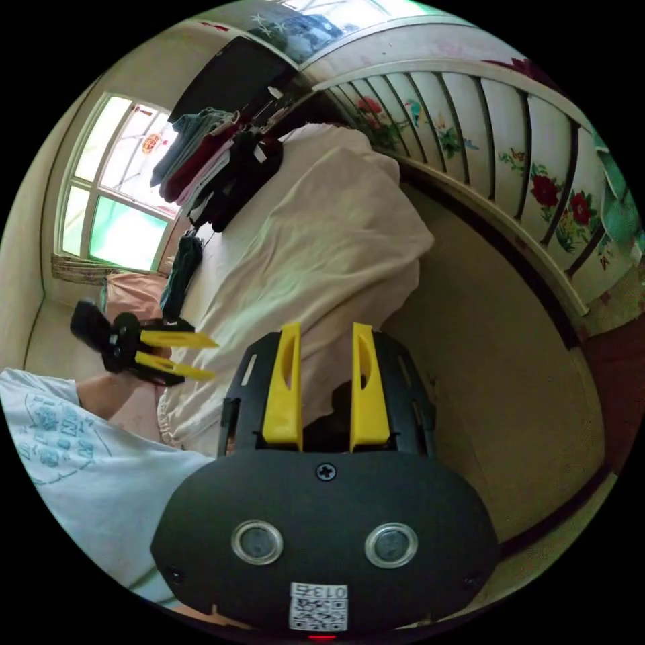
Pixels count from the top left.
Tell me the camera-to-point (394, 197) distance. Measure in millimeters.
222 mm.
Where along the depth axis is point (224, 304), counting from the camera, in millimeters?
406 mm.
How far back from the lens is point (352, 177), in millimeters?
237 mm.
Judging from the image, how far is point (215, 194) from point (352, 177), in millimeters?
546 mm.
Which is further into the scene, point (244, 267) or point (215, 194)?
Point (215, 194).
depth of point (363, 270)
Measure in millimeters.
218 mm.
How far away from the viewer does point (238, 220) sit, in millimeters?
541 mm.
